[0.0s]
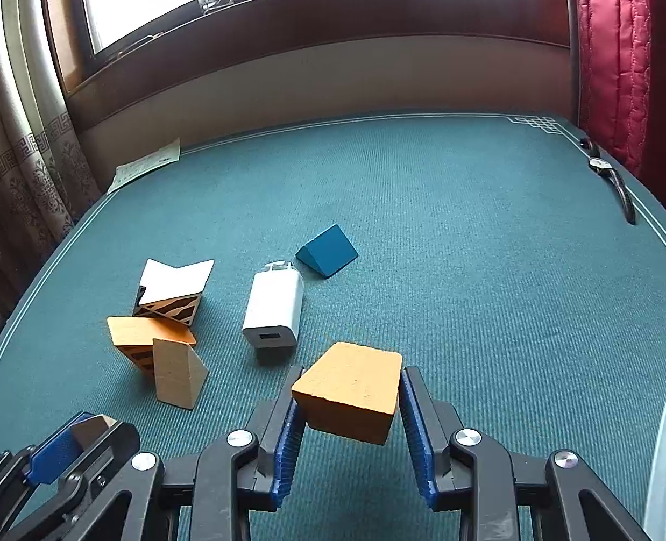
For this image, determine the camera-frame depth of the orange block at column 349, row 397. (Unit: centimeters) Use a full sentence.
From the look of it, the orange block at column 349, row 397 is 9.0 cm from the camera.

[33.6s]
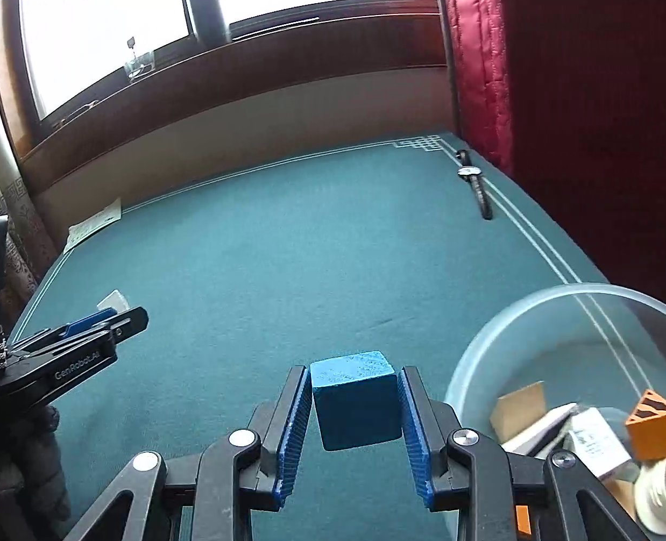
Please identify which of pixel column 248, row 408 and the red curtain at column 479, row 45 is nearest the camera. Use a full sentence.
Of pixel column 248, row 408 and the red curtain at column 479, row 45, the one in front from the camera's view is pixel column 248, row 408.

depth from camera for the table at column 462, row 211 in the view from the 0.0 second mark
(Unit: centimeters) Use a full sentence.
Measured from the camera, the table at column 462, row 211 in the view from the 0.0 second mark is 25.0 cm away.

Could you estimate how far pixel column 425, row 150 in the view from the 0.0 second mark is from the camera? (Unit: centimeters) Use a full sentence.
Measured from the camera, pixel column 425, row 150 in the view from the 0.0 second mark is 34.3 cm away.

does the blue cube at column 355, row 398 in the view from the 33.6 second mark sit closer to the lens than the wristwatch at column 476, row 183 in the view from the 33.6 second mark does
Yep

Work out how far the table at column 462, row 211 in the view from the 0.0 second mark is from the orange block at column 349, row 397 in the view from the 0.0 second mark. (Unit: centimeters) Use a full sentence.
The actual distance between the table at column 462, row 211 in the view from the 0.0 second mark and the orange block at column 349, row 397 in the view from the 0.0 second mark is close to 20.7 cm.

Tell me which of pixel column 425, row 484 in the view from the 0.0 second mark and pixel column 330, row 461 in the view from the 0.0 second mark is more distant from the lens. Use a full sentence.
Of pixel column 425, row 484 in the view from the 0.0 second mark and pixel column 330, row 461 in the view from the 0.0 second mark, the more distant from the viewpoint is pixel column 330, row 461 in the view from the 0.0 second mark.

